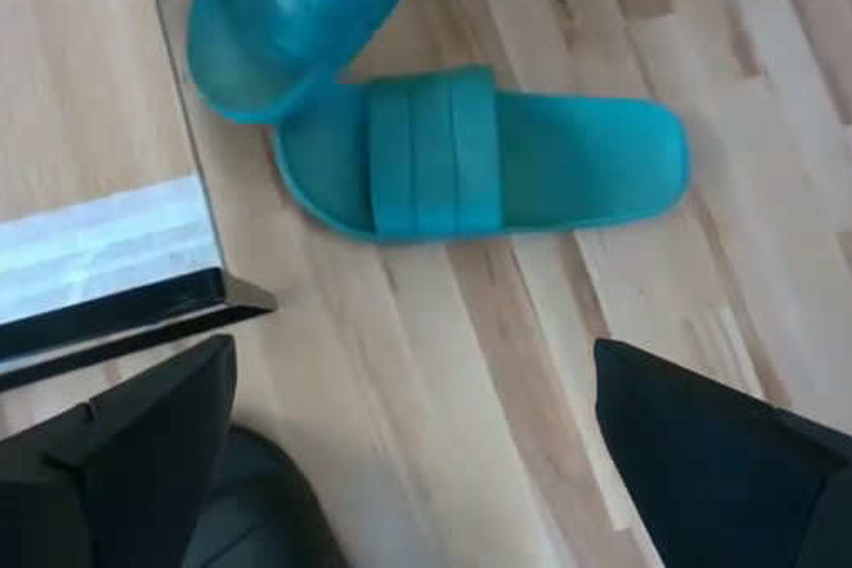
my fingertips and the teal slide near x=426, y=157: how far apart? In millimetres, please. A rough figure will do. Tell me briefly.
It's 221 mm.
